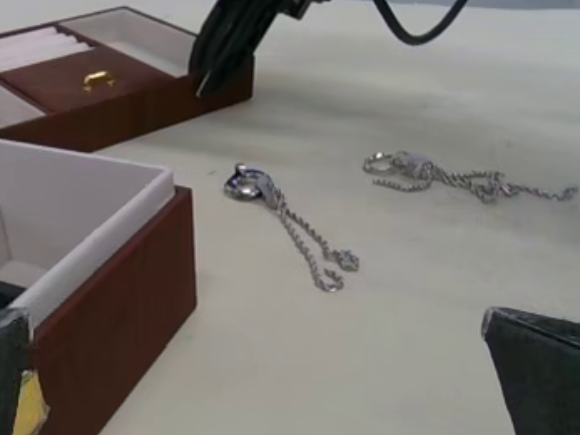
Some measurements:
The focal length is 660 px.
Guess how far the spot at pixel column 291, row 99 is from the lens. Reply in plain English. About 44.7 cm from the camera.
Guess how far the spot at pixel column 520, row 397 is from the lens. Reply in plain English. About 9.6 cm from the camera.
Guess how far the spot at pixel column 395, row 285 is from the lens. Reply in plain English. About 26.6 cm from the camera.
